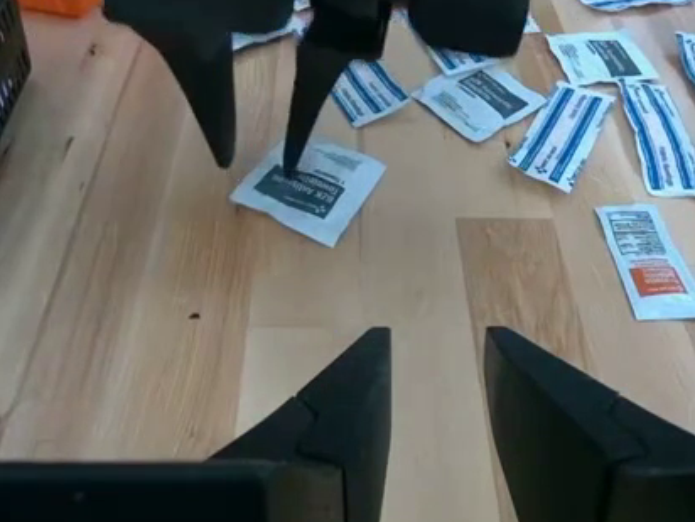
> If the image is covered over from the bottom upward, is the bandage packet seen at (550, 154) hidden before the white packet seen at (667, 298)? Return JSON.
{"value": "no"}
> Placing cropped thumbnails of the white packet seen at (667, 298) and the bandage packet seen at (550, 154) side by side in their original left-to-right order, which would be at the right end, the bandage packet seen at (550, 154) or the white packet seen at (667, 298)? Return JSON.
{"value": "the white packet"}
> Suppose the picture is mirrored left-to-right. Is the bandage packet seen at (550, 154) then to the right or left of the white packet seen at (667, 298)? Return JSON.
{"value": "right"}
> Using the usual image convention with the origin at the top-left corner, which has a smaller row index: the bandage packet seen at (550, 154) or the white packet seen at (667, 298)? Return JSON.
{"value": "the bandage packet"}
